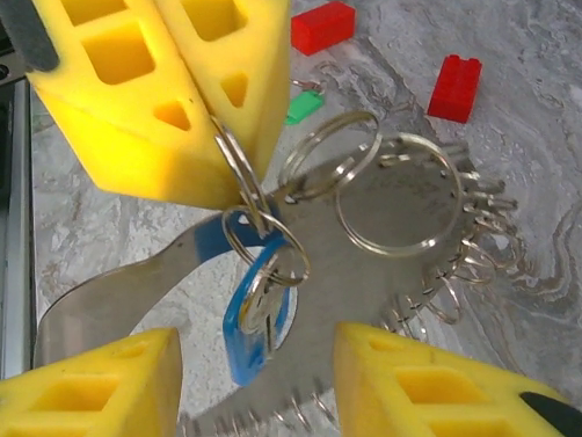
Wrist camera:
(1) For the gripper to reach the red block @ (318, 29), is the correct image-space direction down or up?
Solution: Up.
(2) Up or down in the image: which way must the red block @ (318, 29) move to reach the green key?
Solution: Down.
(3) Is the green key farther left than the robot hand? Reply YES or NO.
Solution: NO.
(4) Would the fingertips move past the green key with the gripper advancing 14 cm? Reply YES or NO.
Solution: NO.
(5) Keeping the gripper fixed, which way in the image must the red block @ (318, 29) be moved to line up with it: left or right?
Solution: Left.
